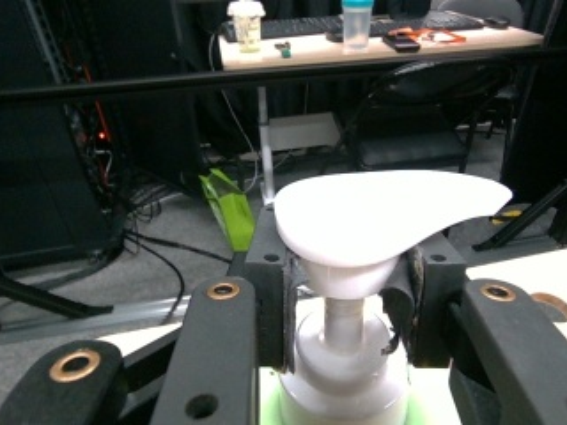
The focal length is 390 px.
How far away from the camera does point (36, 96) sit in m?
0.861

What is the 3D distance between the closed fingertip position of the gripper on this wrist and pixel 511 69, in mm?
1176

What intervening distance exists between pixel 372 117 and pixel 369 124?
0.044 metres

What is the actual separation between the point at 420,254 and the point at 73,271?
1596 millimetres

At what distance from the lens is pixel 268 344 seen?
0.087 m

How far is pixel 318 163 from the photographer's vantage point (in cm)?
203.4

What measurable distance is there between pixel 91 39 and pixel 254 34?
85.6 centimetres

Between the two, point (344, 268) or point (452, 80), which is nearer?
point (344, 268)

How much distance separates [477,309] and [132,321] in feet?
4.382

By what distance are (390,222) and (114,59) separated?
1.732 metres

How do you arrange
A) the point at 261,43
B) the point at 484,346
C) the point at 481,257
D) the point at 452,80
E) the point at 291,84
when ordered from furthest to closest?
the point at 481,257, the point at 261,43, the point at 452,80, the point at 291,84, the point at 484,346

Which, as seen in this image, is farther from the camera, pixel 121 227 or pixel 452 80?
pixel 121 227

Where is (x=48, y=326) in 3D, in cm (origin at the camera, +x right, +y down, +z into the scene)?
(-74.2, 36.3, 125.5)

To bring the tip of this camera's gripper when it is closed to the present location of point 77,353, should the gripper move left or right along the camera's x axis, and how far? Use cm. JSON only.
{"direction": "left", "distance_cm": 4.7}

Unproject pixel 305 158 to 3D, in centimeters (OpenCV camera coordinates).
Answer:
(12.3, -29.1, 207.1)

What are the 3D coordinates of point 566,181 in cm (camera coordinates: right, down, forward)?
(100.5, -11.0, 130.2)

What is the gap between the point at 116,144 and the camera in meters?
1.789

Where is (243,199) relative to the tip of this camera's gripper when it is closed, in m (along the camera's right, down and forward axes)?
(-0.148, -0.053, 1.201)

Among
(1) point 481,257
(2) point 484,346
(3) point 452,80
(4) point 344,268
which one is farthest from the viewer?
(1) point 481,257

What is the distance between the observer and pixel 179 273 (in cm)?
142.3

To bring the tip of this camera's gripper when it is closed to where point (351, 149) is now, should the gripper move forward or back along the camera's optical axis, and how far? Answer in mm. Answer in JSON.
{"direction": "forward", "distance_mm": 1179}

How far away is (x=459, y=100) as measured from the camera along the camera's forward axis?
1.141 metres

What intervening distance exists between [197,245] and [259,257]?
1.513m

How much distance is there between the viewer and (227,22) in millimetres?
1422

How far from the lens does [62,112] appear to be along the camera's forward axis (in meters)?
1.212

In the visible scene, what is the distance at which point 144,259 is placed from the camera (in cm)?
150.2

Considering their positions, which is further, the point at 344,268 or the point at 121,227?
the point at 121,227
